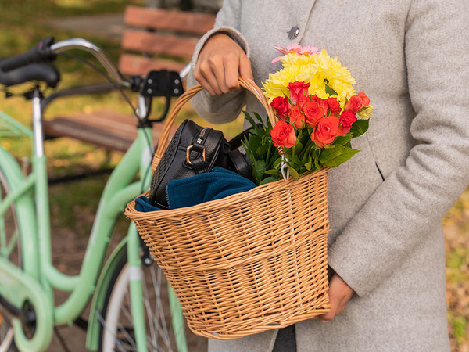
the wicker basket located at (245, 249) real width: 35 cm
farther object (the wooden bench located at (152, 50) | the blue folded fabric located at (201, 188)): the wooden bench
